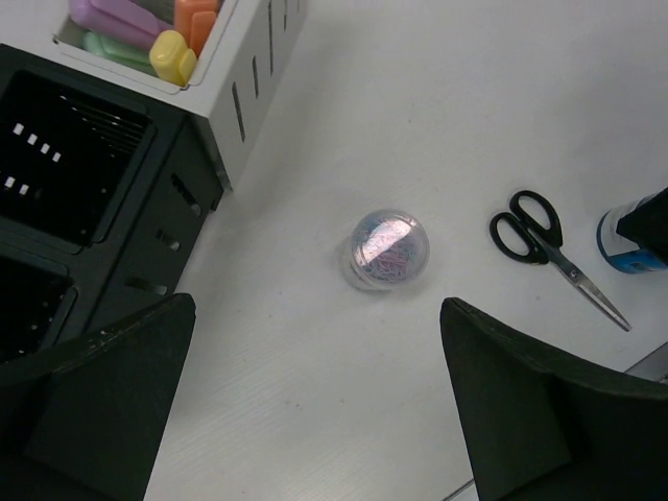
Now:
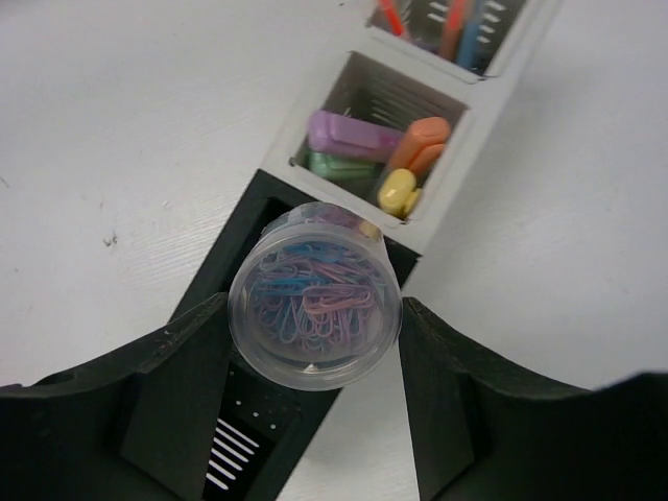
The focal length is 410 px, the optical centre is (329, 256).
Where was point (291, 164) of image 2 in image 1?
[55, 41]
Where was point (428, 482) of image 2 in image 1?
on the gripper
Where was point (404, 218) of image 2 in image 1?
[184, 85]
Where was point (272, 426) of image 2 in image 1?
hidden
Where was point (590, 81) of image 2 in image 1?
[376, 17]
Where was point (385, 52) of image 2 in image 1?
out of view
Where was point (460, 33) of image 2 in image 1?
out of view
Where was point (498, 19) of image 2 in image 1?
out of view
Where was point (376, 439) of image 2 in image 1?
[228, 378]
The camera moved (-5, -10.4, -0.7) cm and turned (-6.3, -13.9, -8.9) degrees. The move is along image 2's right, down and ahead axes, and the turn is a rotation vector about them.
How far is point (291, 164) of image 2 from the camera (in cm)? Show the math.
Same point in image 1: (55, 41)
Lens distortion: small
Corrected for the turn = (55, 41) rotated by (6.3, 13.9, 8.9) degrees = (204, -23)
Parallax in y = -23 - 164 = -187 px
Pixels from centre = -23 - 256 = -279 px
Depth = (focal length * move down - pixels from centre * move ahead) / parallax = (410 * (-10.4) - (-279) * (-0.7)) / (-187) = (-4264 - 195.3) / (-187) = -4459.3 / (-187) = 23.8 cm
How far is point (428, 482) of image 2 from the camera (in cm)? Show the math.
Same point in image 1: it moves with the camera, so can't triangulate
Depth by eye ≈ 10.3 cm
